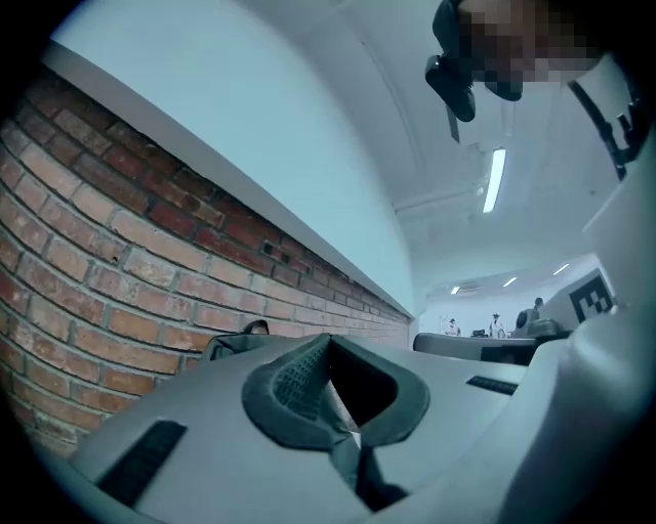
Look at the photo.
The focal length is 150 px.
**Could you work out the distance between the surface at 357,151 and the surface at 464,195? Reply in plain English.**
1.694 metres or so.

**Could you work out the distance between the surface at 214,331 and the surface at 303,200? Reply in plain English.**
0.412 metres or so.

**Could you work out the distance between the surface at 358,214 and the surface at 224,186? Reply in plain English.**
0.625 metres or so.

